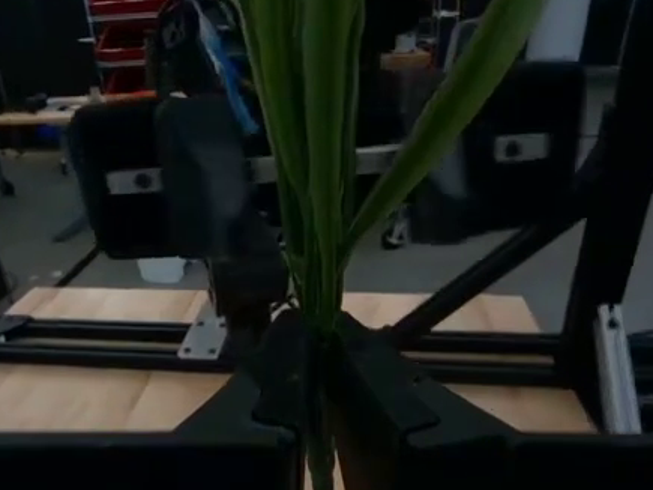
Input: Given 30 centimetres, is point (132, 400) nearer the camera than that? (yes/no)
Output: No
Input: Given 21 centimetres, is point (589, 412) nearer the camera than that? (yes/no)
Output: No
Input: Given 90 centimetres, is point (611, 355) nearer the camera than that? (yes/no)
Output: Yes
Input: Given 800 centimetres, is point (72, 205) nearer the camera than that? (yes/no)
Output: Yes
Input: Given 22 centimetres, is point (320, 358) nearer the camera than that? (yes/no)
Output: Yes
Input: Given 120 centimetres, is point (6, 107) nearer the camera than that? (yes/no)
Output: No
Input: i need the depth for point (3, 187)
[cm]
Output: 337.2 centimetres
